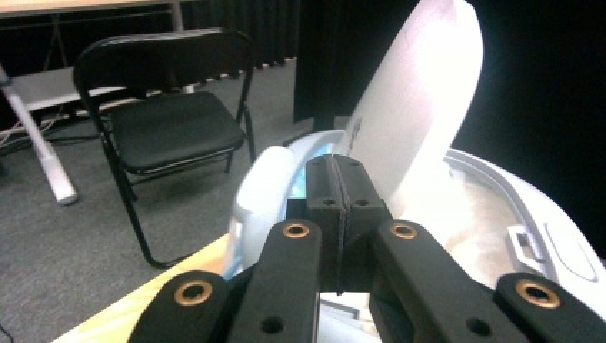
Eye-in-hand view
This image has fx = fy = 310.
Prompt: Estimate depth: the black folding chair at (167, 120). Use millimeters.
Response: 1022

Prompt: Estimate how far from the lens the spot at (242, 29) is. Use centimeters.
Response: 203.0

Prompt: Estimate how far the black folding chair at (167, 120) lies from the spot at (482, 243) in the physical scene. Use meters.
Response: 1.005

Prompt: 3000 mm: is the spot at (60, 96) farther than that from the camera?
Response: No.

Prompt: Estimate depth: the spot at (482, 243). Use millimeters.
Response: 236

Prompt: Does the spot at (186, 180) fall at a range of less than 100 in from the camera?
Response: Yes.

